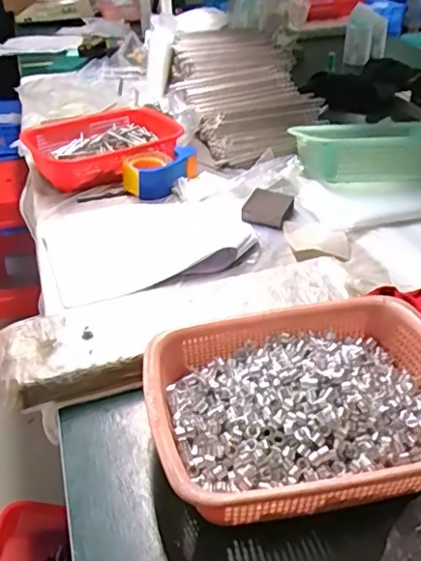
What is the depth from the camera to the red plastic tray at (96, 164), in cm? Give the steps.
Opposite edges: (34, 166), (183, 127)
Physical size parallel to the image plane ≈ 31.1 cm
Apparent size = sqrt((183 - 34)^2 + (166 - 127)^2) = 154 px
Focal length ≈ 560 px
Distance = focal length * physical size / apparent size = 560 * 31.1 / 154 = 113.1 cm
